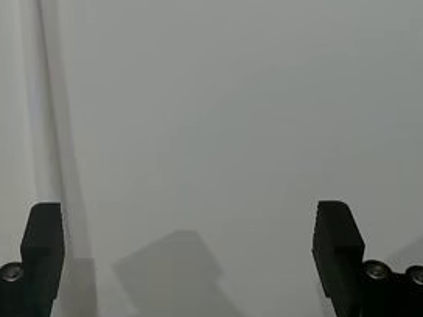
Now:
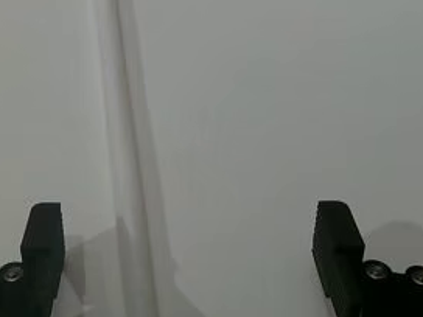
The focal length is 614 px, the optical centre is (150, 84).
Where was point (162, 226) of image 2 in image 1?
[94, 270]
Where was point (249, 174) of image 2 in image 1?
[177, 215]
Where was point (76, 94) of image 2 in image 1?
[8, 142]
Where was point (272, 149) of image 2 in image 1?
[200, 190]
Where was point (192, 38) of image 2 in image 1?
[121, 83]
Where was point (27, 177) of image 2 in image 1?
out of view
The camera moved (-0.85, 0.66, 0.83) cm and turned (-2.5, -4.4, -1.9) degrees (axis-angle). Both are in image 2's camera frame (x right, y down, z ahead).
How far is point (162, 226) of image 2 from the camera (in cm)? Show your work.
Same point in image 1: (94, 270)
Lens distortion: small
Without the rotation = (94, 270) rotated by (2.5, 4.4, 1.9) degrees = (136, 239)
Parallax in x = 136 - 162 = -26 px
Pixels from centre = 136 - 150 = -14 px
Depth = (focal length × move right - pixels from centre × move ahead) / parallax = (614 × (-0.85) - (-14) × 0.83) / (-26) = (-521.9 - (-11.62)) / (-26) = -510.28 / (-26) = 19.6 cm
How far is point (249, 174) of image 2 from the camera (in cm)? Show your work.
Same point in image 1: (177, 215)
Lens distortion: small
Without the rotation = (177, 215) rotated by (2.5, 4.4, 1.9) degrees = (220, 190)
Parallax in x = 220 - 249 = -29 px
Pixels from centre = 220 - 150 = 70 px
Depth = (focal length × move right - pixels from centre × move ahead) / parallax = (614 × (-0.85) - 70 × 0.83) / (-29) = (-521.9 - 58.1) / (-29) = -580 / (-29) = 20.0 cm
